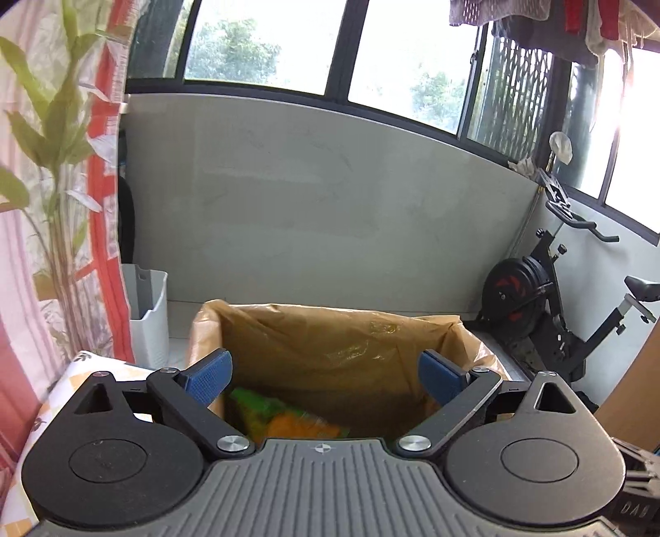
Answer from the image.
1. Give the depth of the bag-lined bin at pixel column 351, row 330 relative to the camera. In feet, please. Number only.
1.1
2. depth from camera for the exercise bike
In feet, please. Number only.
4.2
